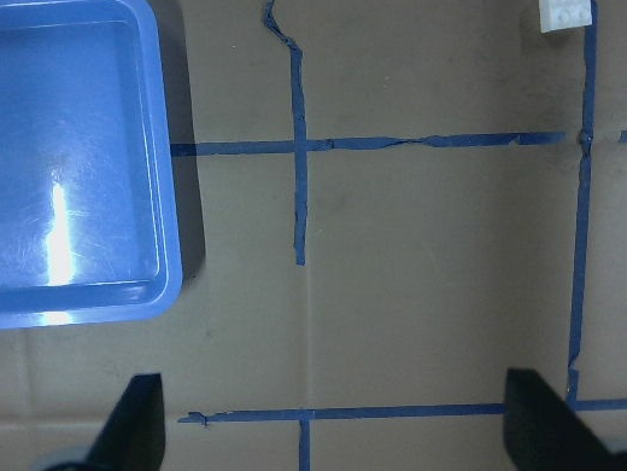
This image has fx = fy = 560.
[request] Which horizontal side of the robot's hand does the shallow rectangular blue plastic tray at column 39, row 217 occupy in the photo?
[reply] left
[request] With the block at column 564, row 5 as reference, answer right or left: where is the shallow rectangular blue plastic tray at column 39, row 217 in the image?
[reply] left
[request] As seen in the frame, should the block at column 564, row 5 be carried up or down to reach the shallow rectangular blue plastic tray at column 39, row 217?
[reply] down
